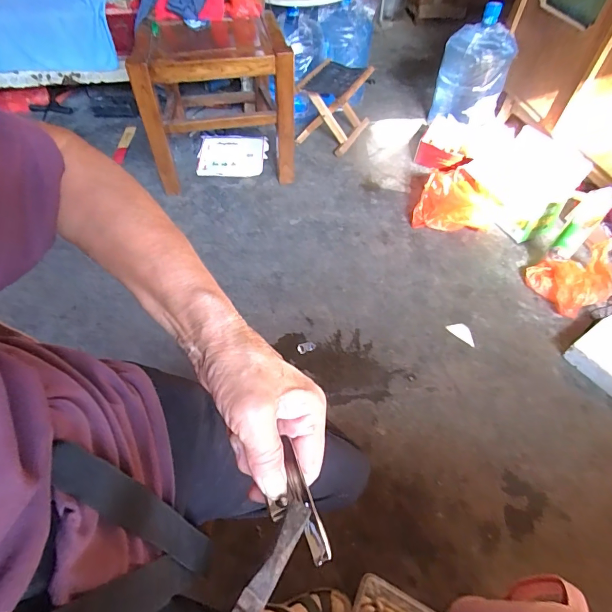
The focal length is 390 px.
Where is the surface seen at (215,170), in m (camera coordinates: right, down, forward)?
(-0.361, -0.544, 1.472)

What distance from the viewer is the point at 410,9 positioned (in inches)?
82.70

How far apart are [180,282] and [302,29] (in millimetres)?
1471

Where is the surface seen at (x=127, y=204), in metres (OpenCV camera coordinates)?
(-0.122, -0.070, 0.252)

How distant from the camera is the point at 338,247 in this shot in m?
1.289

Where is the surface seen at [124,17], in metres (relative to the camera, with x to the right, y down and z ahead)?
(-0.623, -0.992, 1.208)

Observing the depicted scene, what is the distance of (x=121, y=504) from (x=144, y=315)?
2.958ft

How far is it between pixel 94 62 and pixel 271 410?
5.264 feet

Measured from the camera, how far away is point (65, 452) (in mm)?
258

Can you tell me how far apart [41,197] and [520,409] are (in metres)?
1.039

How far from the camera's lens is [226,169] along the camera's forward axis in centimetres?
148.7

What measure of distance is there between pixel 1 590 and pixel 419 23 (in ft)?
9.337

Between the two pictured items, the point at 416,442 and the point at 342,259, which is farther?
the point at 342,259

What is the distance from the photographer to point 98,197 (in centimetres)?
25.1

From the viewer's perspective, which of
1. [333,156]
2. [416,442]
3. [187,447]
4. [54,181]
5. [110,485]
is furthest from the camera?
[333,156]

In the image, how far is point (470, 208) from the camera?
1.249 metres

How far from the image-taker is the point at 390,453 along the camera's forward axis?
932 millimetres

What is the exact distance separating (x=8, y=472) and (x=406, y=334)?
98.1 centimetres

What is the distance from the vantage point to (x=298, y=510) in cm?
22.3

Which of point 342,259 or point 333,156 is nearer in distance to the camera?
point 342,259

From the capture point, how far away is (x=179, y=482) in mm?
382

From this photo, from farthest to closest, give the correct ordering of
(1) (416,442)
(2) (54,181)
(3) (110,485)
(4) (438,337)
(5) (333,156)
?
(5) (333,156)
(4) (438,337)
(1) (416,442)
(3) (110,485)
(2) (54,181)
